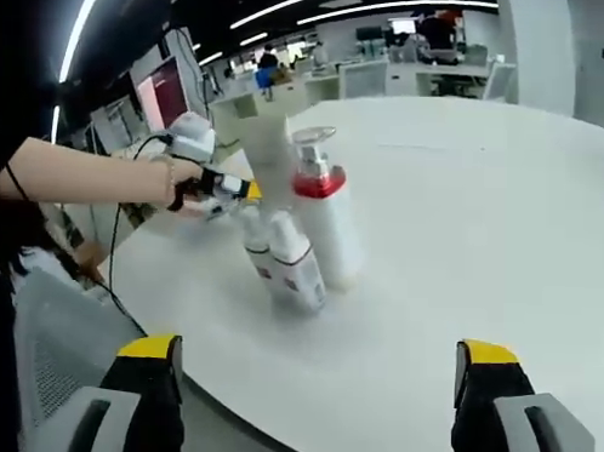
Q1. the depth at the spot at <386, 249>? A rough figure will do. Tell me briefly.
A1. It's roughly 30 cm from the lens.

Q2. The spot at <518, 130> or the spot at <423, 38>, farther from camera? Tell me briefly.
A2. the spot at <423, 38>

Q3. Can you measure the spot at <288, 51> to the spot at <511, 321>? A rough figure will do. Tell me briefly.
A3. Close to 564 cm.

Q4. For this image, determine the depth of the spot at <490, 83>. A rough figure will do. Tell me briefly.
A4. The camera is 118 cm from the spot at <490, 83>.

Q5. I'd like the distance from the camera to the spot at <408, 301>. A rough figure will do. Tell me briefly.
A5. It's 24 cm away.

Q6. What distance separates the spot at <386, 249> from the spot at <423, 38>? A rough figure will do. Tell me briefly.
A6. That's roughly 463 cm.

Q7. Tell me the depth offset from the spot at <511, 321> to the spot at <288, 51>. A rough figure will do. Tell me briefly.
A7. The spot at <288, 51> sits 421 cm further back.

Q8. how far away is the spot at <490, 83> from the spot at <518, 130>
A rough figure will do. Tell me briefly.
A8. The distance is about 119 cm.

